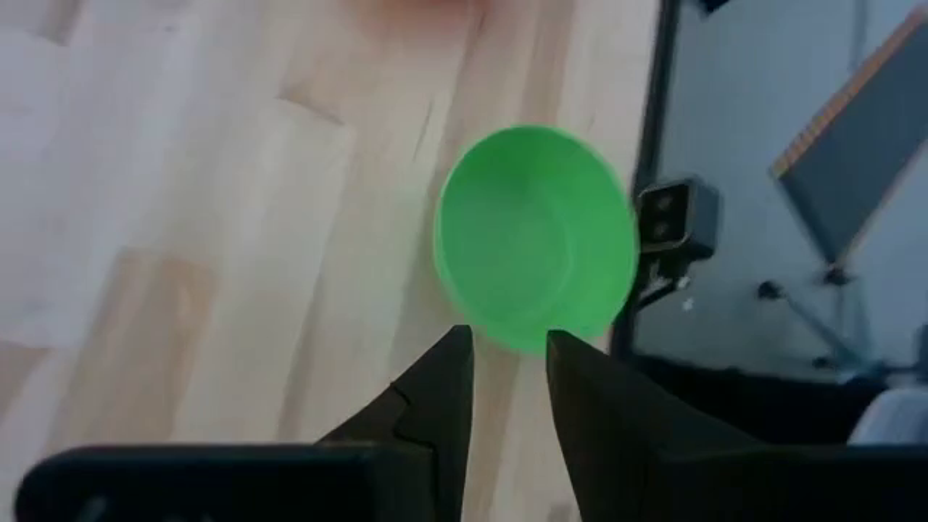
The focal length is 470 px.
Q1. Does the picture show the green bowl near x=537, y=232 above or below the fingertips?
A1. The green bowl near x=537, y=232 appears above the fingertips in the picture.

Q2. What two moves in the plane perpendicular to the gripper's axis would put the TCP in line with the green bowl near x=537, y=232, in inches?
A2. The in-plane displacement from the gripper axis to the green bowl near x=537, y=232 amounts to 1.3 inches to the right and 1.0 inches down.

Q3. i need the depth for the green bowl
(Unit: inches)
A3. From where the picture was taken, the green bowl is about 11.7 inches away.

